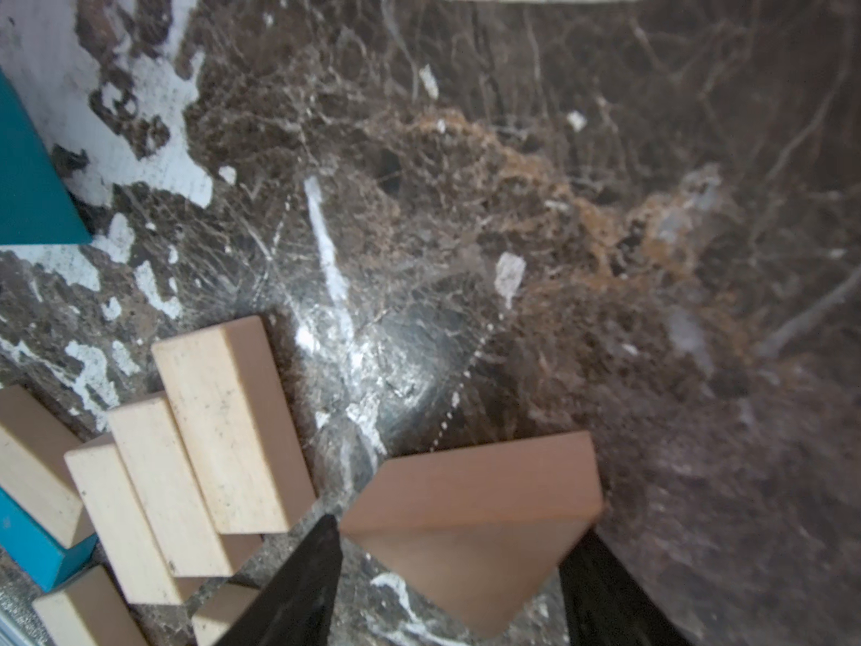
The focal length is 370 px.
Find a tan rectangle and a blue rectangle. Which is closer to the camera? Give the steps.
Tan rectangle: pixel (198, 552), depth ≈ 12.1 cm
Blue rectangle: pixel (39, 554), depth ≈ 15.0 cm
Depths: 12.1 < 15.0
Closer: tan rectangle
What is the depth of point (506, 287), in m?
0.090
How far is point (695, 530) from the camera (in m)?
0.090
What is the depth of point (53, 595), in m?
0.155
